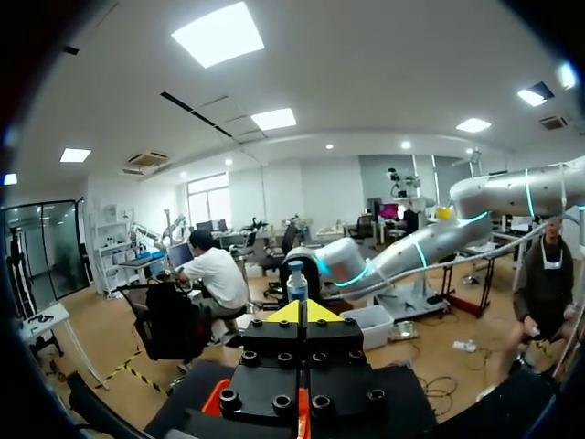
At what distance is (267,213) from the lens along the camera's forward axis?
5.110 metres

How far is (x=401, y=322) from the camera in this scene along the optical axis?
160.6 centimetres

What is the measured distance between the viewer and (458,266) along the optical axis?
2.679 metres

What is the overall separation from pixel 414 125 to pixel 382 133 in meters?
0.682

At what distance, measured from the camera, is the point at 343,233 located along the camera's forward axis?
3304 millimetres

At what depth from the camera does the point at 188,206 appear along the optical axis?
5.267m

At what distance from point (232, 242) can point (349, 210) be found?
308.3cm

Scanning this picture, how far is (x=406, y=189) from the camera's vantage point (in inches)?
72.73

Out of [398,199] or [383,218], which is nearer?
[398,199]

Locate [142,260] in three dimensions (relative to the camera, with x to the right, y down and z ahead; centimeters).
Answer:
(-247.8, 48.8, 223.1)

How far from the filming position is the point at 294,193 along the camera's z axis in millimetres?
5003

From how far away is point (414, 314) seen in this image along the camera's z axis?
160.9 cm

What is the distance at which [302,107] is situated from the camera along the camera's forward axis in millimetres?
2345

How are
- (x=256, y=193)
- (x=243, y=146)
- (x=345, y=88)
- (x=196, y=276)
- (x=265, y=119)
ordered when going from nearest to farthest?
(x=196, y=276), (x=345, y=88), (x=265, y=119), (x=243, y=146), (x=256, y=193)

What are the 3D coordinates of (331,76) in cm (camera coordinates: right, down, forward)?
(32.1, -165.7, 161.4)

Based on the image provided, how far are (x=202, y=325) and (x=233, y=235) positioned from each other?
3539 millimetres

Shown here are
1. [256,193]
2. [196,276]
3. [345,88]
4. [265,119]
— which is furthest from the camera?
[256,193]

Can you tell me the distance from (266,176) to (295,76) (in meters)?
3.538

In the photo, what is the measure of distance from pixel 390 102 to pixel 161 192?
596.5cm

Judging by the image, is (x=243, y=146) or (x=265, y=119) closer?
(x=265, y=119)

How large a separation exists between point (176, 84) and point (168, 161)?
8.959 feet

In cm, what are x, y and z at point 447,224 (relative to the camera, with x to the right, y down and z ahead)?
(37.5, -1.1, 39.8)

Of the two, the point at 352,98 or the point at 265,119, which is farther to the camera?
the point at 265,119
